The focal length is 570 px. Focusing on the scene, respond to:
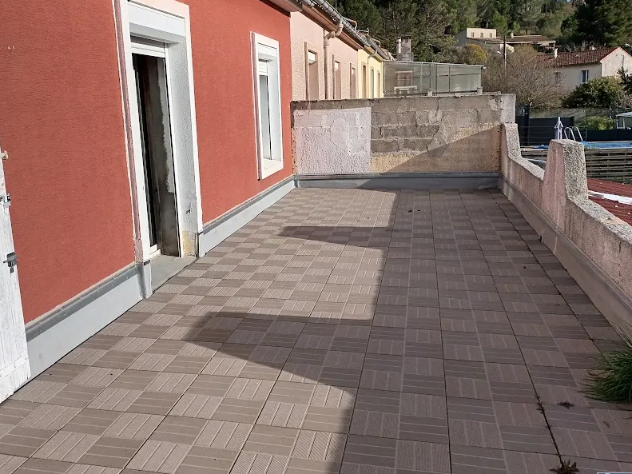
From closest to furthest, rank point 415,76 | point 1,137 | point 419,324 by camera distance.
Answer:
point 1,137
point 419,324
point 415,76

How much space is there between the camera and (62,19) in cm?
393

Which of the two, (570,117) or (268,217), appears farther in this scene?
(570,117)

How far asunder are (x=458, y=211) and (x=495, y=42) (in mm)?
62328

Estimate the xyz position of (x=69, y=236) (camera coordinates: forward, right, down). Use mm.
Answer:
(4056, -1804, -5)

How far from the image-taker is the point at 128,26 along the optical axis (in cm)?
474

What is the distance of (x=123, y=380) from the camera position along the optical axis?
371 cm

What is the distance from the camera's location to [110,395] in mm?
3523

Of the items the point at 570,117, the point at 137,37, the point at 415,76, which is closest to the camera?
the point at 137,37

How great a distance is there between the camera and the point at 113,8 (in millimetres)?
4570

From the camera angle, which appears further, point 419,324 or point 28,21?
point 419,324

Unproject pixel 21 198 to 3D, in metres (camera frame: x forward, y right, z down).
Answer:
(3.53, -1.89, -0.24)

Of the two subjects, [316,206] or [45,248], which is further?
[316,206]

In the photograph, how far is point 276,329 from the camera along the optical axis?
450 centimetres

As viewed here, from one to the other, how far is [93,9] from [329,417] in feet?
11.5

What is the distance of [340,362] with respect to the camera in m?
3.93

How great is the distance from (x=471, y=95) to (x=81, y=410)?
9476mm

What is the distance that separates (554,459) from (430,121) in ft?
28.9

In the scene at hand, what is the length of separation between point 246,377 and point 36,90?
2355 millimetres

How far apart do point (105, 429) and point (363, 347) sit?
72.6 inches

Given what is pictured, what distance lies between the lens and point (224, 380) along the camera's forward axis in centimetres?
371

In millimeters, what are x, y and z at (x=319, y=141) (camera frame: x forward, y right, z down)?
(11425, 56, -1918)

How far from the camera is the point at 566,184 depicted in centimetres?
579
